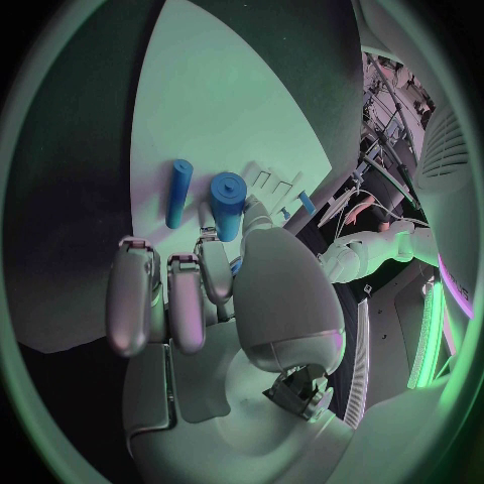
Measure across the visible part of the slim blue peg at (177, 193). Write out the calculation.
Real span ≈ 4.9 cm
Opposite edges: (171, 228), (184, 161)
Span in the image = √((184 − 171)² + (228 − 161)²) = 68 px
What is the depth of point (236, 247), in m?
0.29
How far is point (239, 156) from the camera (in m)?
0.12
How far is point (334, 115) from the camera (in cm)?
13.9
